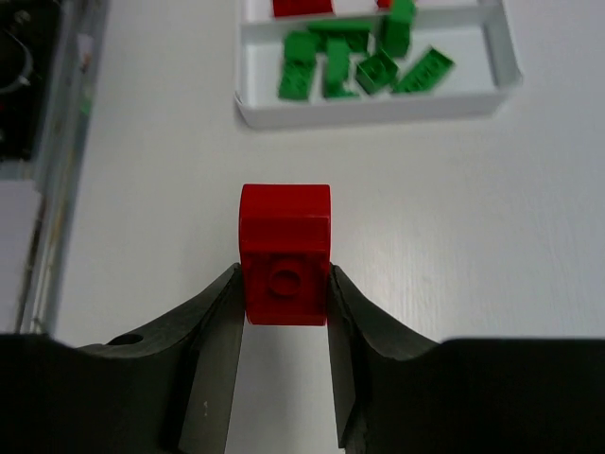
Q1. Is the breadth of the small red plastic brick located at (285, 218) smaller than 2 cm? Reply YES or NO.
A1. NO

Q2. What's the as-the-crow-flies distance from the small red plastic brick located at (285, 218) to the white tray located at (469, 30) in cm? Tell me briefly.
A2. approx 38.8 cm

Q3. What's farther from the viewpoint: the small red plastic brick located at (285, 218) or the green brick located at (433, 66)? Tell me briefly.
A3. That's the green brick.

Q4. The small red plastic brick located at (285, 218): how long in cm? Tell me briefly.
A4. 5.5 cm.

